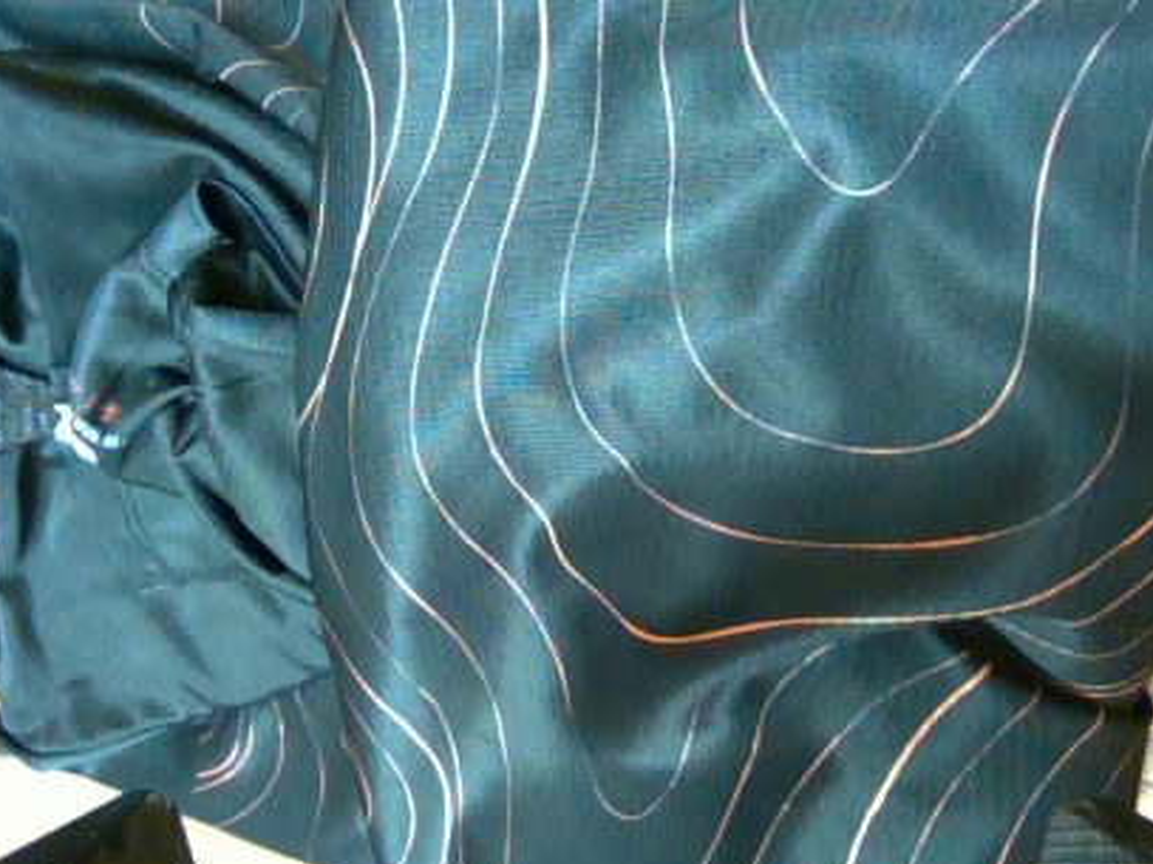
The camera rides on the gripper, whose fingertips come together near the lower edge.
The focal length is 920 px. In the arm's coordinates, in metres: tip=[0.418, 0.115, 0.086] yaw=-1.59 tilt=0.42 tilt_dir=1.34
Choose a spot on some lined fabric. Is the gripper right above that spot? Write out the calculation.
Lined fabric: pixel (791, 426)
Spot straight below the gripper: (773, 597)
Offset right in the picture ≈ 0.001 m
Offset up in the picture ≈ 0.029 m
Picture right, in the arm's axes = (cos(yaw), sin(yaw)) = (cos(-1.59), sin(-1.59)) = (-0.019, -1.000)
Picture up, in the arm's axes = (-sin(yaw), cos(yaw)) = (1.000, -0.019)
Move = offset right × picture right + offset up × picture up = 0.001 × (-0.019, -1.000) + 0.029 × (1.000, -0.019) = (0.029, -0.002) m
Goal = tip + move = (0.418, 0.115) + (0.029, -0.002) = (0.447, 0.113) m
Length of the move = √(0.029² + (-0.002)²) = 0.029 m
Lined up (within 0.02 m)? 0.029 ≥ 0.02, so no
